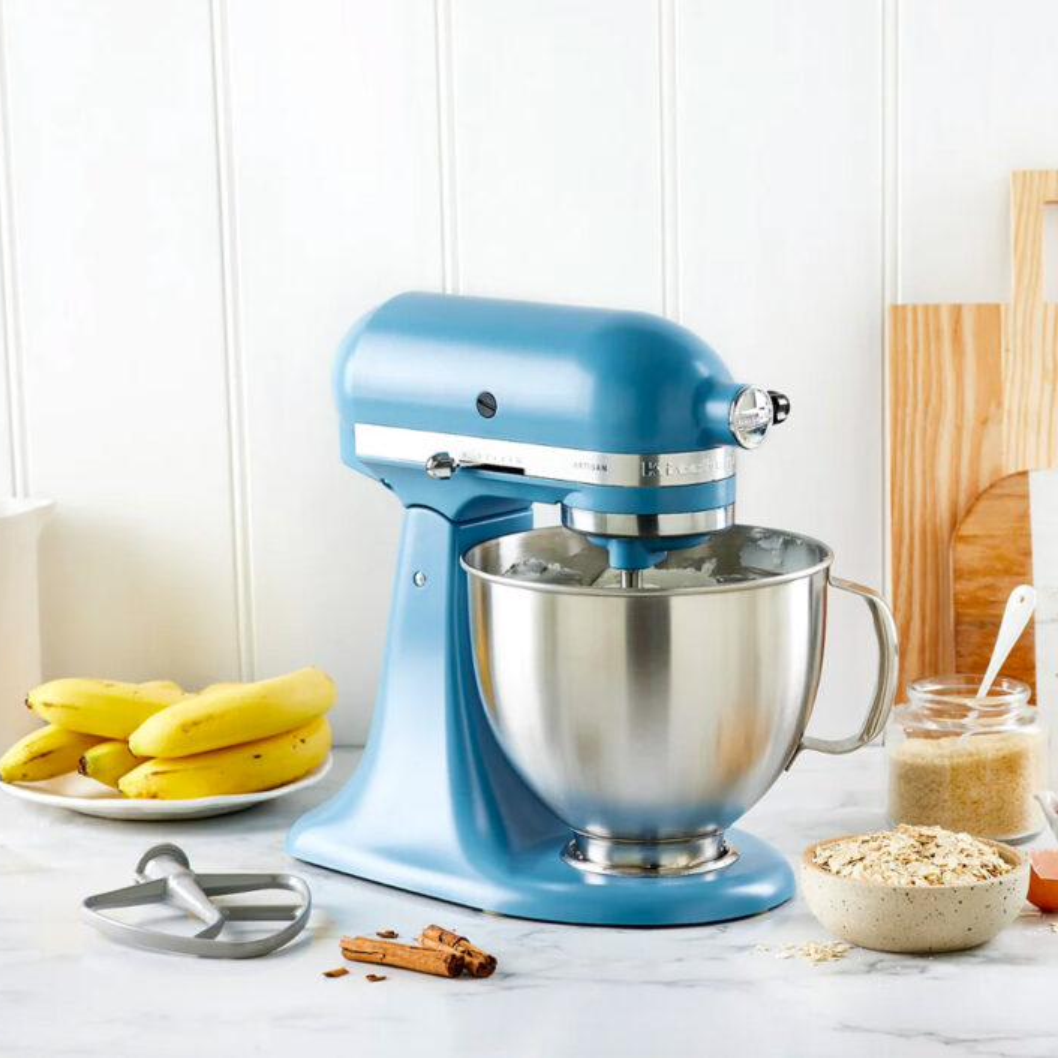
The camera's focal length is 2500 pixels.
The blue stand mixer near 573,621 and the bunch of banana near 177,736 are 0.33 metres apart.
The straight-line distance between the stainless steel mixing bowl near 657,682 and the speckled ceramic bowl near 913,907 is 0.18 metres.
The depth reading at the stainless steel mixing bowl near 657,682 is 1.37 metres.
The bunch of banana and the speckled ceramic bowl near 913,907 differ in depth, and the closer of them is the speckled ceramic bowl.
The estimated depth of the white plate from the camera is 1.57 metres.
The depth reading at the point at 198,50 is 1.71 metres.
